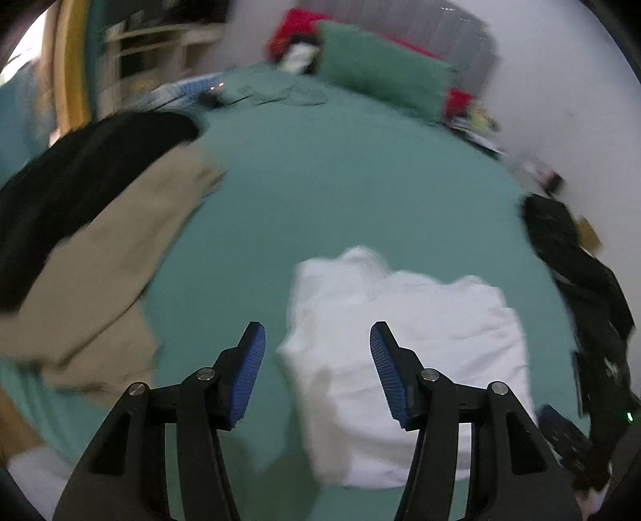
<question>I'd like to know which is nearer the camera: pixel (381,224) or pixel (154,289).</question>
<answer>pixel (154,289)</answer>
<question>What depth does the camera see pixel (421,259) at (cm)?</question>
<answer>33.0 cm</answer>
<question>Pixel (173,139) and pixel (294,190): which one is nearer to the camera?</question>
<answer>pixel (173,139)</answer>
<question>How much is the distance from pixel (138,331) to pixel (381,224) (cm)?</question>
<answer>33.2 cm</answer>
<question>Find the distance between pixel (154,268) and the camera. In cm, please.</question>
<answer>21.3 cm</answer>
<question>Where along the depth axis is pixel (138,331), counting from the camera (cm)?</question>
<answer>16.5 cm</answer>
